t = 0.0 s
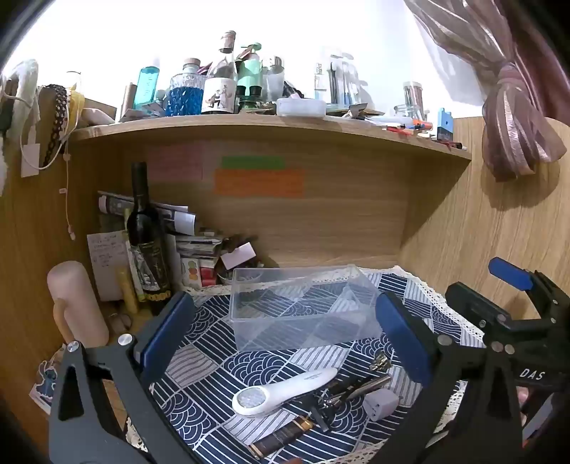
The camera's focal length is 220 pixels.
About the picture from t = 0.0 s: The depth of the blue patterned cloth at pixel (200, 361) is 26.9cm.
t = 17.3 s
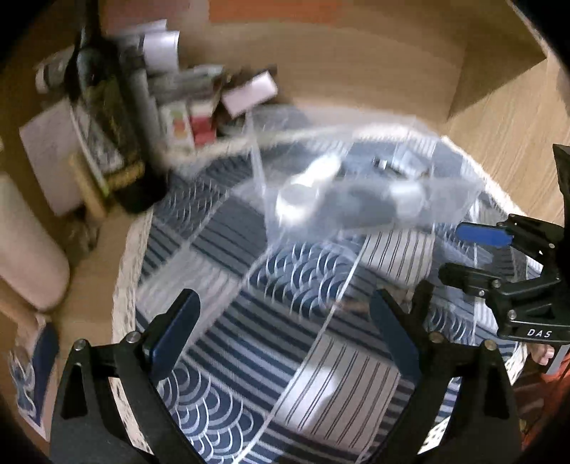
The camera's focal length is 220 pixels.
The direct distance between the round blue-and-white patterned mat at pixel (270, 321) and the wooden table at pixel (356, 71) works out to 40.0cm.
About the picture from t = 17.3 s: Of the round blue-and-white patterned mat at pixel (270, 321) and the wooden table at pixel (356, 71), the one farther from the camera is the wooden table.
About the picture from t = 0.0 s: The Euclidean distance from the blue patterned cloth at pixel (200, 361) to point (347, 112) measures 42.8cm.
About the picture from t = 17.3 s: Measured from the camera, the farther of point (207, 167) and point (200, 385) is point (207, 167).
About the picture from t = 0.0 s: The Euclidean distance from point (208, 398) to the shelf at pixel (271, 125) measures 36.5cm.
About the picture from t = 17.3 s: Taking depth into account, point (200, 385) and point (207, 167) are 23.5cm apart.
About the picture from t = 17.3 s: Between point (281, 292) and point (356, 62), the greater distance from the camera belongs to point (356, 62).
